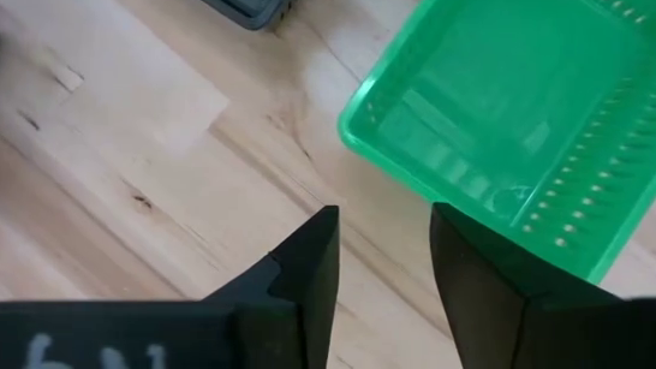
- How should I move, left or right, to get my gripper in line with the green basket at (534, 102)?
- right
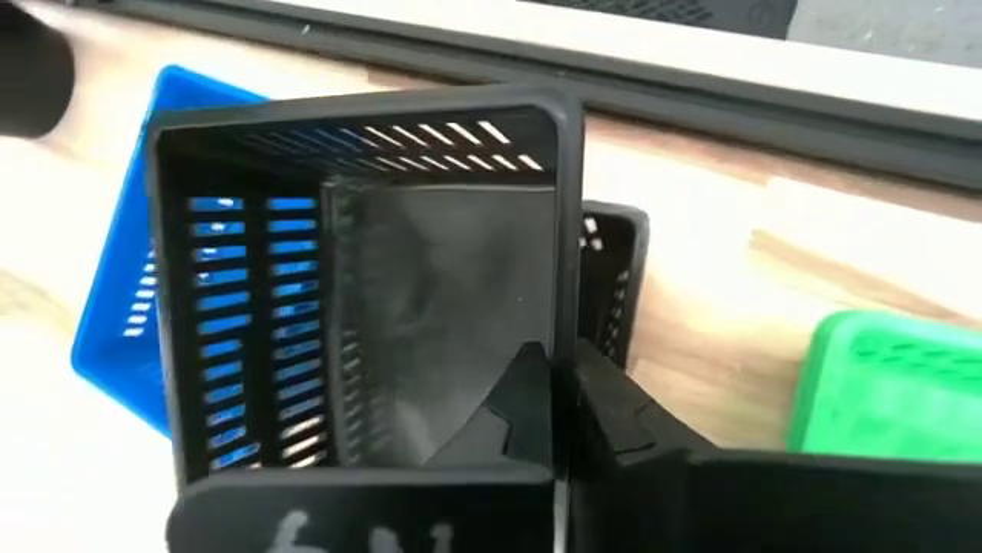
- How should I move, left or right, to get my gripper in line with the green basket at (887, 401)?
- right
